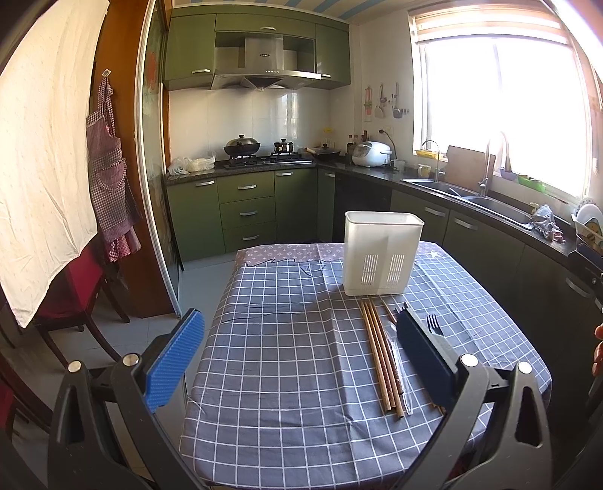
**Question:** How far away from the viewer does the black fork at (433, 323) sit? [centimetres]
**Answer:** I'd say 35.6 centimetres.

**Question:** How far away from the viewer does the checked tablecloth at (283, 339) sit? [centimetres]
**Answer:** I'd say 35.2 centimetres.

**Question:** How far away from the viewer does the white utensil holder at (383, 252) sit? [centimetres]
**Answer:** I'd say 40.0 centimetres.

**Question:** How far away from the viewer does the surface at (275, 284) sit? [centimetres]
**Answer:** I'd say 49.1 centimetres.

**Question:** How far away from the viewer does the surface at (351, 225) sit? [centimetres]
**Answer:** I'd say 38.3 centimetres.

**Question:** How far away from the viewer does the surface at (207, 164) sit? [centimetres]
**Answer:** I'd say 177.3 centimetres.

